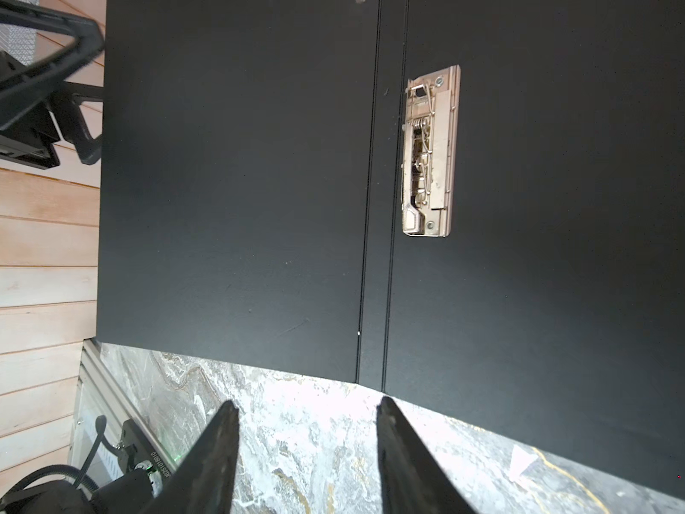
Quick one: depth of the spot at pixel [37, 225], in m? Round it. Somewhere near 0.39 meters.
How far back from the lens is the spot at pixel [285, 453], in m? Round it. 0.25 meters from the camera.
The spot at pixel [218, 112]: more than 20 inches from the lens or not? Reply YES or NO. NO
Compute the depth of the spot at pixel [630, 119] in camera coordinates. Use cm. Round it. Approximately 15 centimeters.
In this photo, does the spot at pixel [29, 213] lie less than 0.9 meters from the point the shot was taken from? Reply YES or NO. YES
